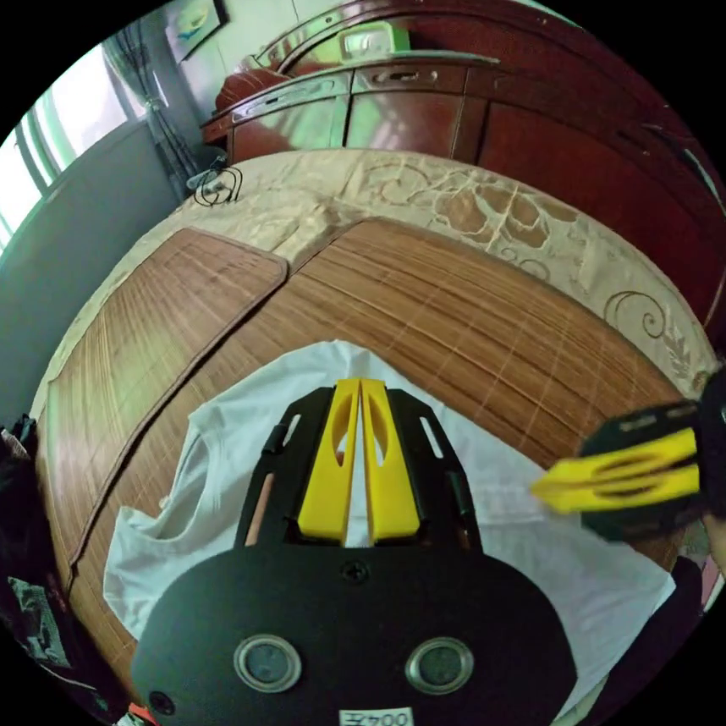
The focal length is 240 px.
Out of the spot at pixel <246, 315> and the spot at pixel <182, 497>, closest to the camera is the spot at pixel <182, 497>.
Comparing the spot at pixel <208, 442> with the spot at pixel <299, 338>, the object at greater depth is the spot at pixel <299, 338>.
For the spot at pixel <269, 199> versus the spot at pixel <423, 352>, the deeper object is the spot at pixel <269, 199>.
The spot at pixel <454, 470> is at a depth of 0.074 m.
